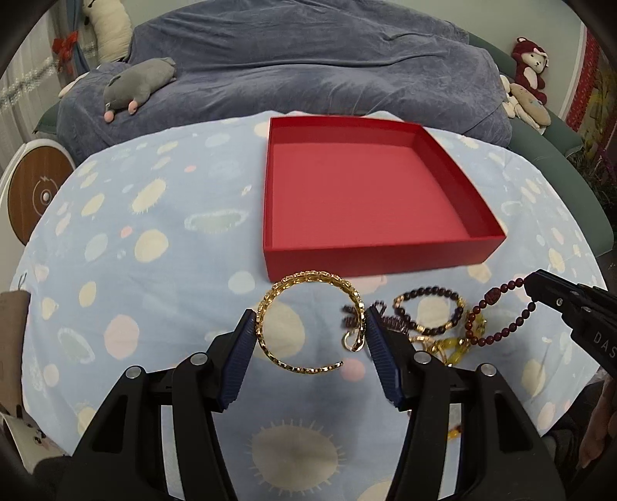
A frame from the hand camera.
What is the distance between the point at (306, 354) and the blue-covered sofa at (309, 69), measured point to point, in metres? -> 1.048 m.
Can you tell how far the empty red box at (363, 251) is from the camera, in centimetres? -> 17.5 cm.
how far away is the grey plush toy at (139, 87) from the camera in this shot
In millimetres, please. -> 609 mm.
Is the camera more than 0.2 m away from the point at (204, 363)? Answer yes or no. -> No.
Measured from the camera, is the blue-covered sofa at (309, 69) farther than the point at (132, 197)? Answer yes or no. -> Yes.
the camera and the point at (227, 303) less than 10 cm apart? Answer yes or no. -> No.
